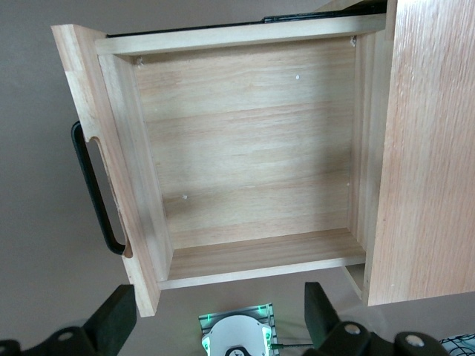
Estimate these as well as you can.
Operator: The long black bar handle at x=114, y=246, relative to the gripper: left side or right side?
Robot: Left
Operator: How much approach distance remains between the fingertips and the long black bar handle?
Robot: 17.9 cm
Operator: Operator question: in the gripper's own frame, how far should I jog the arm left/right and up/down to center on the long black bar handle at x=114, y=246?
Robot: 13.9 cm left, 5.6 cm down
